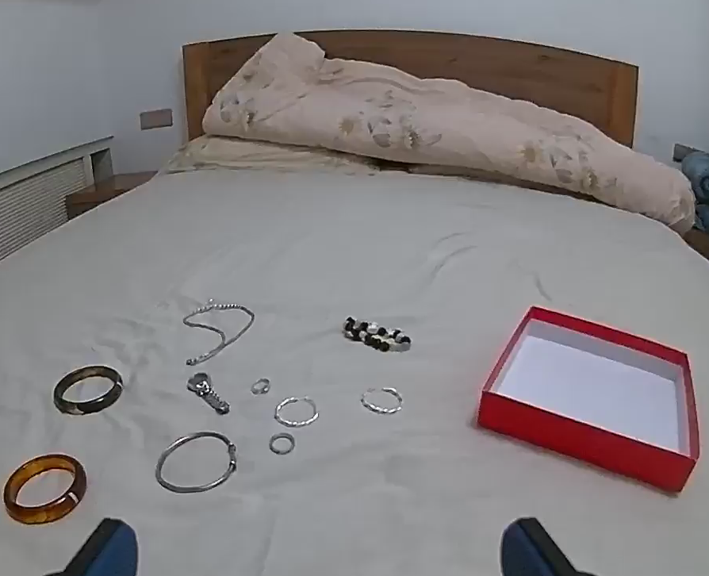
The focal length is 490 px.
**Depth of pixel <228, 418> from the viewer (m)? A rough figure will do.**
~0.41m.

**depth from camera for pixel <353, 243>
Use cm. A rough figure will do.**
~86cm.

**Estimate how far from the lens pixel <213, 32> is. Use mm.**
~1813mm.

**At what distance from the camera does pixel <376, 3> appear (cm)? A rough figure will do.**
~169cm.

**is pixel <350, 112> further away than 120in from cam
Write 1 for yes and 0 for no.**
0

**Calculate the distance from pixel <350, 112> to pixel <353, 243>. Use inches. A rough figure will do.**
~32in.

